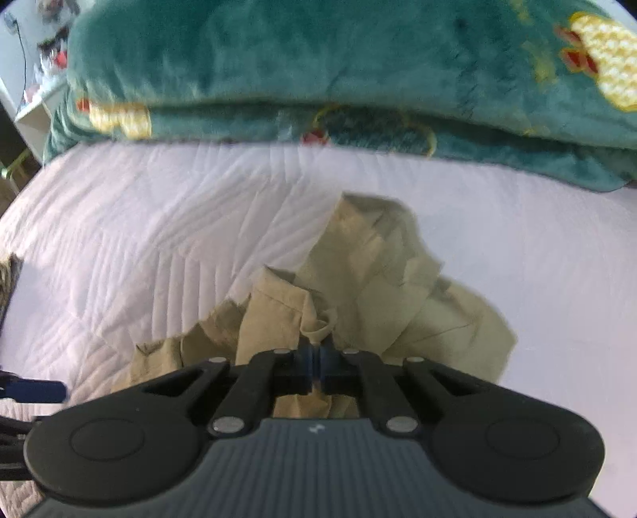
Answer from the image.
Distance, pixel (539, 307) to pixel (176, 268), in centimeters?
39.0 cm
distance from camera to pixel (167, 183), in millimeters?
391 mm
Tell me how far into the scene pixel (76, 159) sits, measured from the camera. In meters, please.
0.517 m
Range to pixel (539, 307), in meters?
0.237 m
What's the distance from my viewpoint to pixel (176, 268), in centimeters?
30.7 cm
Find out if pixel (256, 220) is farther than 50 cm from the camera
no
